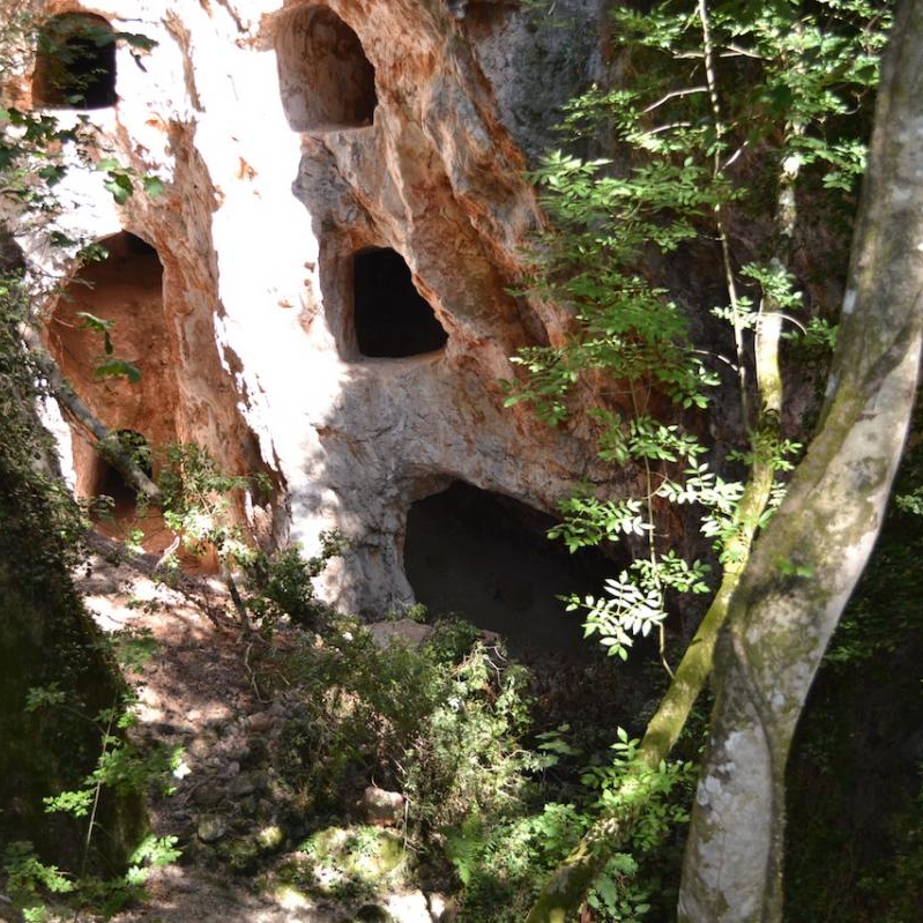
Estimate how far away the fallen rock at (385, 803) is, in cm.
760.5
